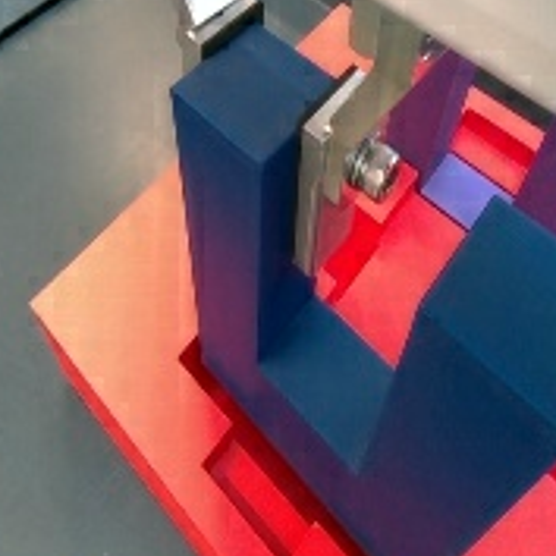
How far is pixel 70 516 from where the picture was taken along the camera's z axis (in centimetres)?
21.9

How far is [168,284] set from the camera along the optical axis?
21.4 cm

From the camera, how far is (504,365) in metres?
0.10

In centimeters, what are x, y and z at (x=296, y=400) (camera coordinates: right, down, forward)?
(0.6, 3.1, 16.7)

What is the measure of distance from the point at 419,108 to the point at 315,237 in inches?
4.80

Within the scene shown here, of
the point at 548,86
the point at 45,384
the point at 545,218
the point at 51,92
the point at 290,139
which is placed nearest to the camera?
the point at 548,86

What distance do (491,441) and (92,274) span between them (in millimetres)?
170

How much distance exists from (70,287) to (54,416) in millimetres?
62

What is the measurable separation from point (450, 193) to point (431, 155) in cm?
2.4

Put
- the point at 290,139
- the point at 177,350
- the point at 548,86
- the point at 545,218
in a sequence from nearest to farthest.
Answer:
the point at 548,86, the point at 290,139, the point at 177,350, the point at 545,218

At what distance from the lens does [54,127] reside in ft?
1.08

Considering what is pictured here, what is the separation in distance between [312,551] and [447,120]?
16.0 cm

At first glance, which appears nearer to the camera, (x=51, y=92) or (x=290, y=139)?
(x=290, y=139)

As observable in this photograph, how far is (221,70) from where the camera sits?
0.14 meters

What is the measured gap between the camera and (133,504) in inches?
8.79

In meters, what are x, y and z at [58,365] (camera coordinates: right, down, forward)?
(-0.117, 0.035, 0.252)

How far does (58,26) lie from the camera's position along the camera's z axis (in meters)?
0.38

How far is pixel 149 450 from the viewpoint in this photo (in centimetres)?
18.1

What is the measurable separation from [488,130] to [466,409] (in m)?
0.20

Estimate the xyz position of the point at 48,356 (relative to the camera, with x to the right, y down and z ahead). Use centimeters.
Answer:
(-12.3, 3.2, 25.4)

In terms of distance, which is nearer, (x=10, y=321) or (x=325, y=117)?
(x=325, y=117)

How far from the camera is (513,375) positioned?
0.10 metres

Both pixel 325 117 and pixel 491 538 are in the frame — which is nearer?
pixel 325 117
